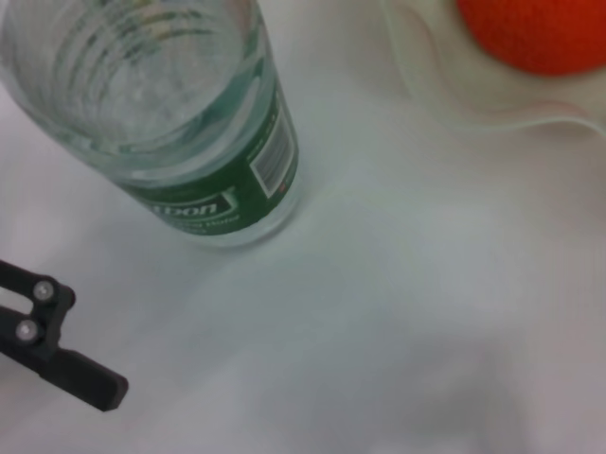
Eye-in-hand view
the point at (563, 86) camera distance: 22.6 centimetres
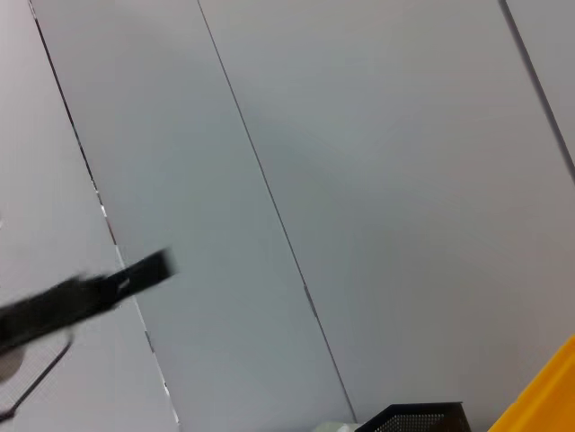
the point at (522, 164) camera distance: 57.6 centimetres
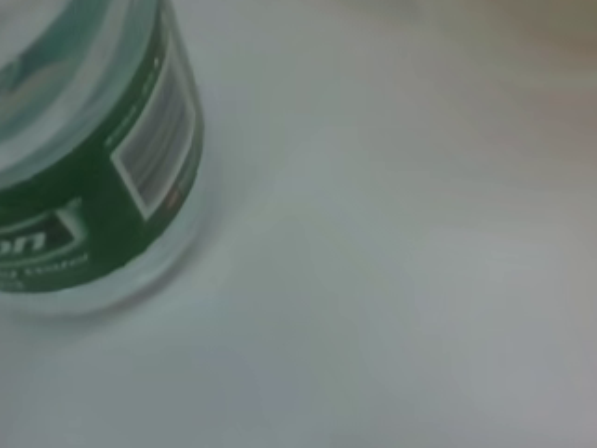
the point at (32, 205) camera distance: 15.3 centimetres
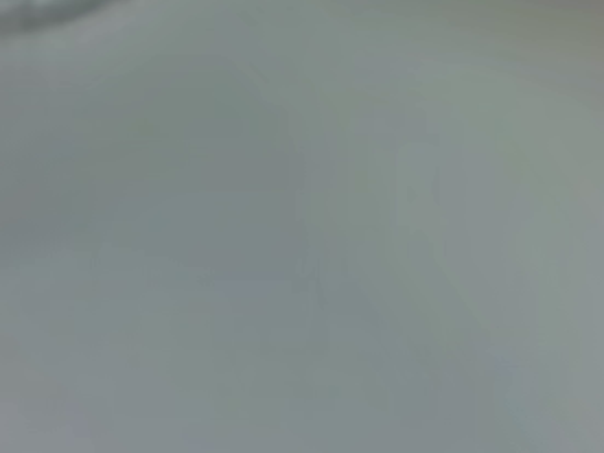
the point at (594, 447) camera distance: 21.0 centimetres
